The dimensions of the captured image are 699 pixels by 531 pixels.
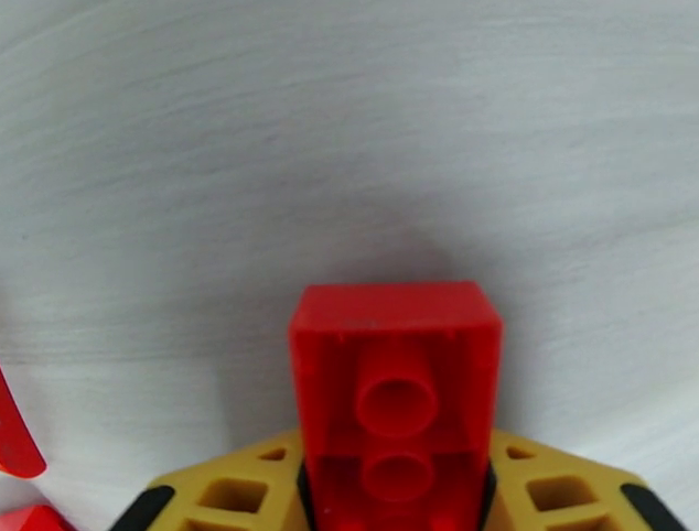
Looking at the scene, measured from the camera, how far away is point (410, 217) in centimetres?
8.2

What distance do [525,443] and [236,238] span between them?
6.6 centimetres

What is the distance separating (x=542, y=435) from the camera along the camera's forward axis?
0.096 m

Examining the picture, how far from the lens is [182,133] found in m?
0.078

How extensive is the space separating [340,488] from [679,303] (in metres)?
0.085

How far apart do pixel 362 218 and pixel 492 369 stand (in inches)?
1.38

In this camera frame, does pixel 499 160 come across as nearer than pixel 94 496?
Yes

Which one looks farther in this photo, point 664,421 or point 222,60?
point 664,421

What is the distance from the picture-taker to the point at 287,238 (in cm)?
8.3

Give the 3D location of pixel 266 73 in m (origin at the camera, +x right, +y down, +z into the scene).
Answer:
(-0.015, -0.033, 0.076)

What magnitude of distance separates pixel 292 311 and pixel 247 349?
0.041 ft

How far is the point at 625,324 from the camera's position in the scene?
0.291ft

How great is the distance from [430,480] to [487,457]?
0.011 m

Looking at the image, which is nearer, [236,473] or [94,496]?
[236,473]

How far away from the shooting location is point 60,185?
0.080m

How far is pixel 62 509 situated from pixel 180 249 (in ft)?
0.332

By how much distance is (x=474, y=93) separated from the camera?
77 millimetres

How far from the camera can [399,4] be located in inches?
2.85

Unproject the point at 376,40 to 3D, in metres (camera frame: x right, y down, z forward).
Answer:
(0.004, -0.039, 0.074)

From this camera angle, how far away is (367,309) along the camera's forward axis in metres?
0.071

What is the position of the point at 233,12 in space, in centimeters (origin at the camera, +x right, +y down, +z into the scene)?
(-2.2, -4.5, 7.2)
